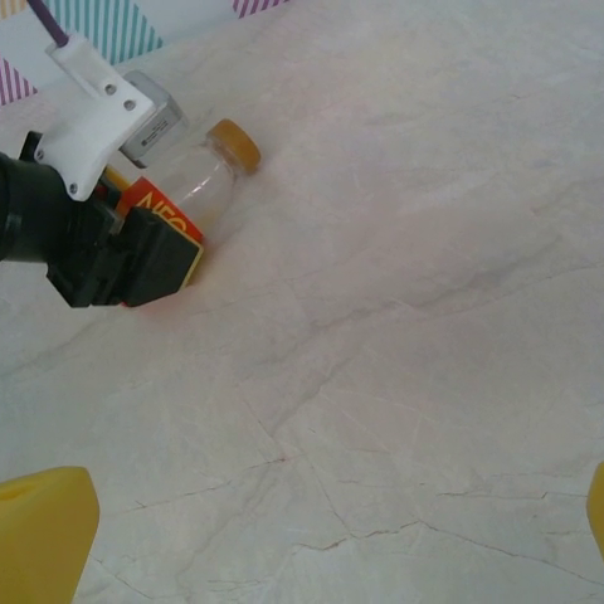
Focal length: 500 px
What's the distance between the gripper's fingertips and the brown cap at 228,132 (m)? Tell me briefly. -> Approximately 0.321m.
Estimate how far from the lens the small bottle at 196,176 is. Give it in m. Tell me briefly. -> Approximately 0.359m.
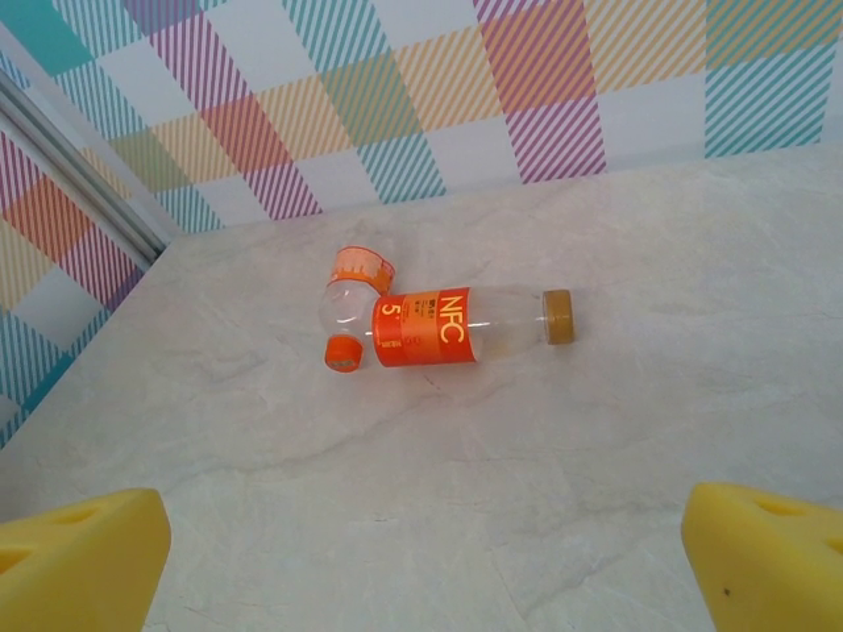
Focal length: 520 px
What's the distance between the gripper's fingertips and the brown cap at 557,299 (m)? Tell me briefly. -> Approximately 0.302m.
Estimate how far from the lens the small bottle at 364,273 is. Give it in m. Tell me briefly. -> Approximately 0.464m.
